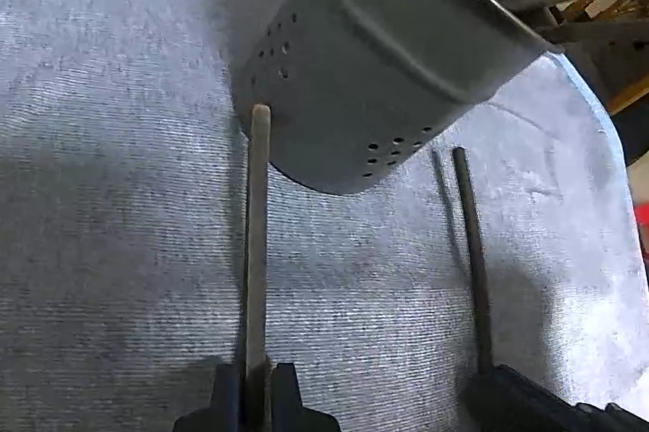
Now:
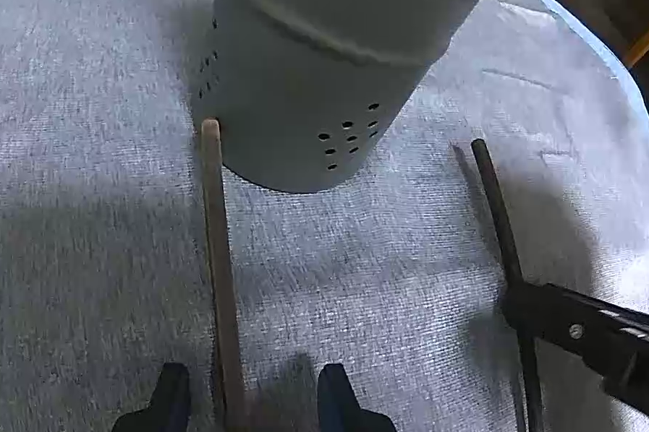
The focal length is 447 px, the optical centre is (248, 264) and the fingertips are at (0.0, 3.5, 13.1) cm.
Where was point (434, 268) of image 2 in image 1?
[438, 283]
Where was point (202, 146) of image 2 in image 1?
[250, 130]
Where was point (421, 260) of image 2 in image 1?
[427, 274]
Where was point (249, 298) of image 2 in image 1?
[280, 289]
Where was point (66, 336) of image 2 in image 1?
[97, 306]
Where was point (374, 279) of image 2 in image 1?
[388, 286]
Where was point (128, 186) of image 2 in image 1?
[166, 157]
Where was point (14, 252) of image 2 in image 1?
[43, 209]
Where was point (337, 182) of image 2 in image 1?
[361, 189]
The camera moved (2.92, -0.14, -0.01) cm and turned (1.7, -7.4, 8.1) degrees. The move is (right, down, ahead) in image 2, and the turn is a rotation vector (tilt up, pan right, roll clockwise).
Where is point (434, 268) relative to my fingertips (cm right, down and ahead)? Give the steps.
Same point in image 1: (438, 283)
Lens distortion: small
Without the rotation = (438, 283) rotated by (-1.7, 7.4, -8.1) degrees = (512, 265)
Disparity in x = 512 - 434 = 78 px
Pixels from centre = 512 - 248 = 264 px
Depth = (focal length · move right - pixels from centre · move ahead) / disparity = (447 · 2.92 - 264 · (-0.01)) / 78 = (1305.24 - (-2.64)) / 78 = 1307.88 / 78 = 16.8 cm
Right of the camera ≈ 7.5 cm
Down from the camera ≈ 0.1 cm
From the fingertips = (right, down, depth) - fingertips = (7.5, 0.1, 16.8) - (0.0, 3.5, 13.1) = (7.5, -3.4, 3.7) cm
Between the fingers? no
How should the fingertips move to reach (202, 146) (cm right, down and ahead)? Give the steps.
Same point in image 1: (250, 130)
Lens distortion: small
Without the rotation = (250, 130) rotated by (-1.7, 7.4, -8.1) degrees = (290, 140)
Disparity in x = 290 - 202 = 88 px
Pixels from centre = 290 - 248 = 42 px
Depth = (focal length · move right - pixels from centre · move ahead) / disparity = (447 · 2.92 - 42 · (-0.01)) / 88 = (1305.24 - (-0.42)) / 88 = 1305.66 / 88 = 14.8 cm
Right of the camera ≈ -1.6 cm
Down from the camera ≈ -4.1 cm
From the fingertips = (right, down, depth) - fingertips = (-1.6, -4.1, 14.8) - (0.0, 3.5, 13.1) = (-1.6, -7.6, 1.7) cm
Between the fingers? no
